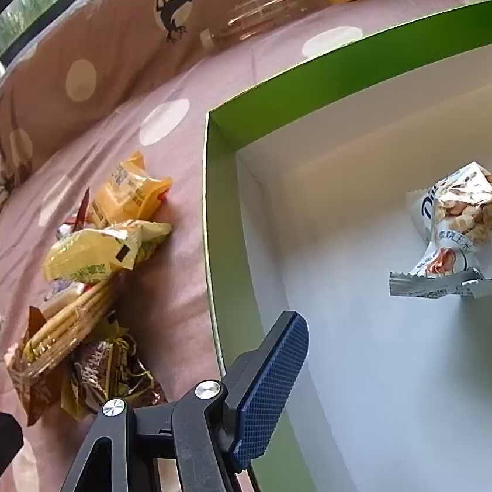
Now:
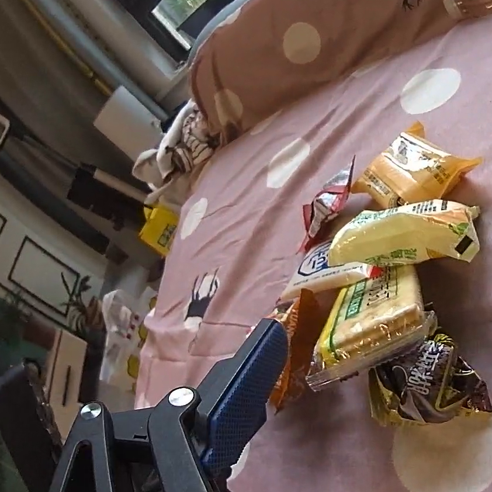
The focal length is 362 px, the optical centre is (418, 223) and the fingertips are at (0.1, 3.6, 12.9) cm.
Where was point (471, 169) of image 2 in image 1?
[167, 190]
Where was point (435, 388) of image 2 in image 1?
[101, 381]
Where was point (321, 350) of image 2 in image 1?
[26, 351]
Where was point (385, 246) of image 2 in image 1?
[81, 262]
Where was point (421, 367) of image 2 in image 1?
[91, 363]
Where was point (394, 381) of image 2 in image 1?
[78, 377]
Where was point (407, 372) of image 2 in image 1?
[82, 368]
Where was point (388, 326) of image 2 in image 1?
[60, 326]
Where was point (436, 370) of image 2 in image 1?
[100, 364]
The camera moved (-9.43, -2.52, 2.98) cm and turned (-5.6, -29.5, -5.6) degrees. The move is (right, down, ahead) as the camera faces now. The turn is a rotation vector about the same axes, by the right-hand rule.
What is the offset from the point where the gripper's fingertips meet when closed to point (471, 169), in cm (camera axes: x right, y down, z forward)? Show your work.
Same point in image 1: (167, 190)
Lens distortion: too large to triangulate
Depth ~ 26.9 cm
Right of the camera = (x - centre x) * depth / focal length = (471 - 418) * 26.9 / 362 = 3.9 cm
Down from the camera = (y - centre y) * depth / focal length = (169 - 223) * 26.9 / 362 = -4.0 cm
Offset = (right, down, depth) - fingertips = (3.9, -4.0, 26.9) - (0.1, 3.6, 12.9) = (3.8, -7.6, 14.0) cm
Is that point where the fingertips would close? no
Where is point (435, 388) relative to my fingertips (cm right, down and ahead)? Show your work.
Same point in image 1: (101, 381)
Lens distortion: too large to triangulate
Depth ~ 15.6 cm
Right of the camera ~ 0.8 cm
Down from the camera ~ 7.7 cm
Offset = (right, down, depth) - fingertips = (0.8, 7.7, 15.6) - (0.1, 3.6, 12.9) = (0.7, 4.1, 2.7) cm
Is that point where the fingertips would close? no
